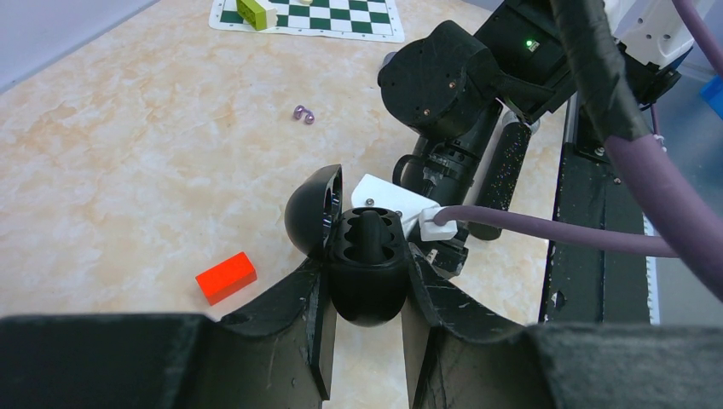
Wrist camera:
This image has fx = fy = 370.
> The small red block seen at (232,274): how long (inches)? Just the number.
1.9
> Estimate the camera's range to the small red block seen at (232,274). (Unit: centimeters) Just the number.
35.0
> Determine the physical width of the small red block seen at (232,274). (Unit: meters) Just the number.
0.031
